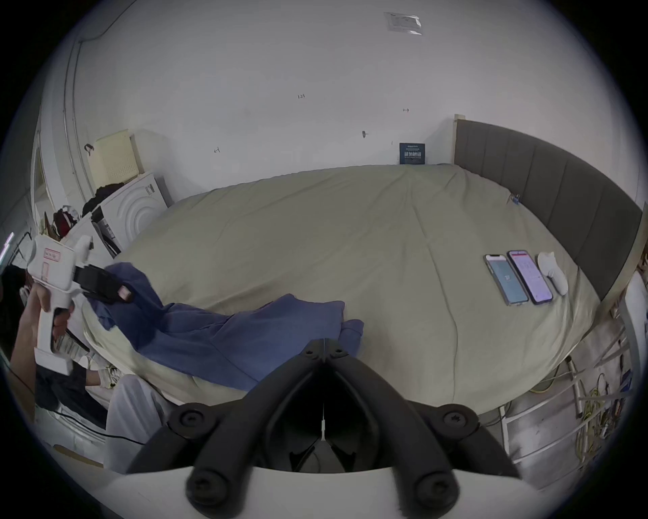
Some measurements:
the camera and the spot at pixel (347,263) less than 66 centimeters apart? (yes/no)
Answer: Yes.
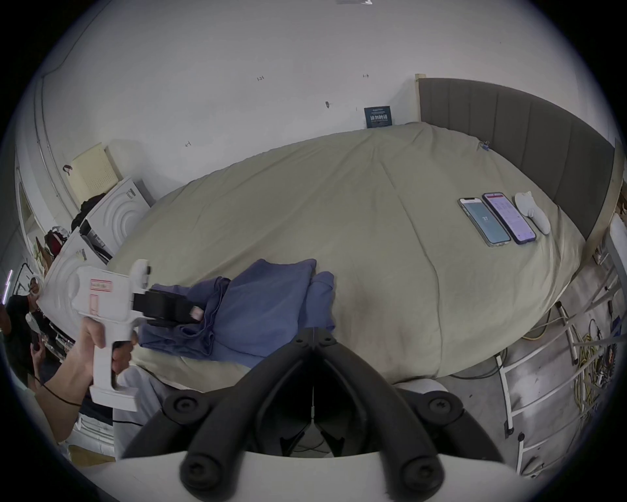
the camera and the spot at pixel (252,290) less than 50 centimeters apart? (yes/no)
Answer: Yes.
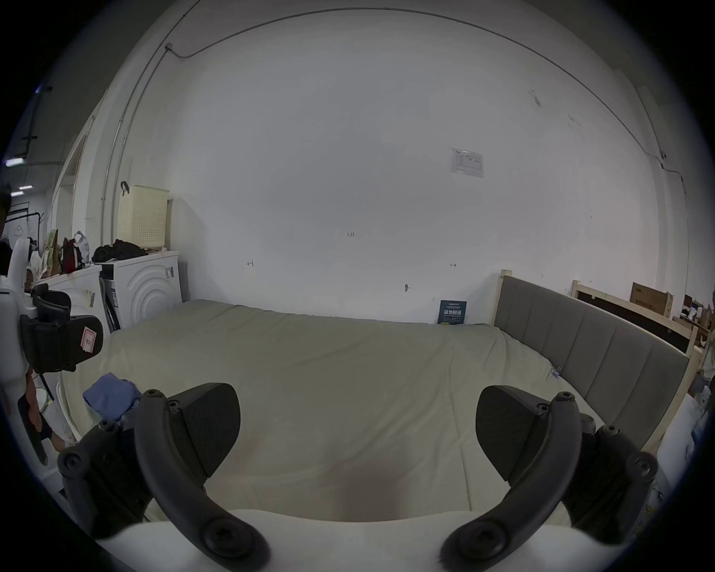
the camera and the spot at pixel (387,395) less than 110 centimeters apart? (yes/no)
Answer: Yes.
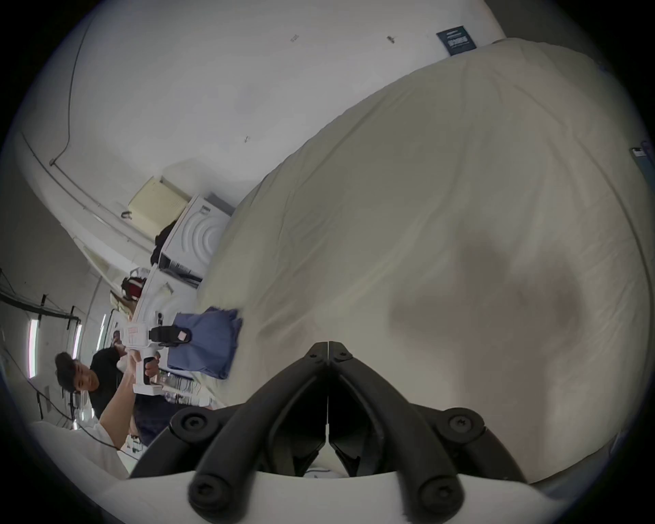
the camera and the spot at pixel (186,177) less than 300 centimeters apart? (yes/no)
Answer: Yes.
